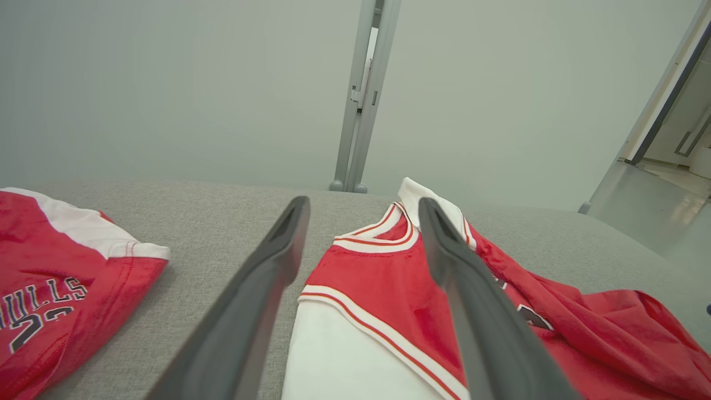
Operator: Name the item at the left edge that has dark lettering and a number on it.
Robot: A sports jersey
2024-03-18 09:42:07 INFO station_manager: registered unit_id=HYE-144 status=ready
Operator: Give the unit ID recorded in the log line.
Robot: HYE-144
Operator: How far is the jersey located at (x=389, y=277) from me, looking through this camera? [meters]
Robot: 0.271 meters
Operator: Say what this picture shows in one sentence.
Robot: A gripper's two dark fingers are held over a grey surface with red and white sports clothing spread across it.
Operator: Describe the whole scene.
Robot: Red and white sports garments lie on a grey, fabric-like surface, one at the left and others towards the middle and right. Two dark gripper fingers reach in from the bottom of the view. Behind the surface are pale grey panels with a metal post between them, and an opening to another area is visible at the far right.
